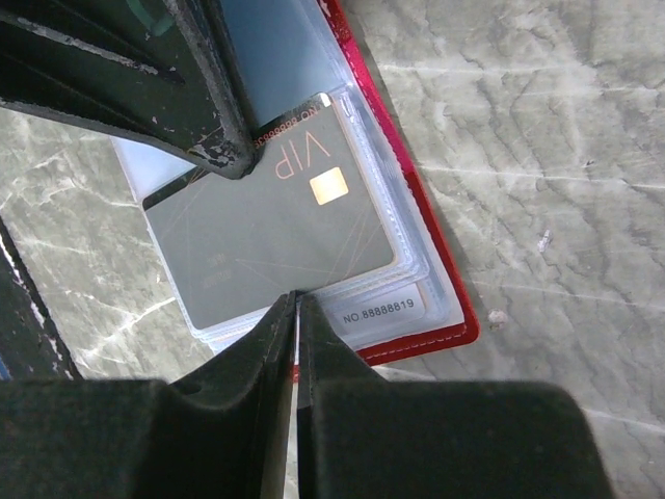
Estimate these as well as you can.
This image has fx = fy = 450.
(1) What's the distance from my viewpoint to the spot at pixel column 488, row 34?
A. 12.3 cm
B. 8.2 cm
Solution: A
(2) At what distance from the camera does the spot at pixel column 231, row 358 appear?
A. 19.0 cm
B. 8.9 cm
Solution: B
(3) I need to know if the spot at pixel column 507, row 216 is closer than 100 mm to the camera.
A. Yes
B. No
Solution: B
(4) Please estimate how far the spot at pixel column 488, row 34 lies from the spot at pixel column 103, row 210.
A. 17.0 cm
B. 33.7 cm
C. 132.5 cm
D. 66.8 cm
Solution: A
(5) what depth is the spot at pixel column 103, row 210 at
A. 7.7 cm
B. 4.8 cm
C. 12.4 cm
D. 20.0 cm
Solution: D
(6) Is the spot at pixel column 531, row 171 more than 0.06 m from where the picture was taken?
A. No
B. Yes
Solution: B
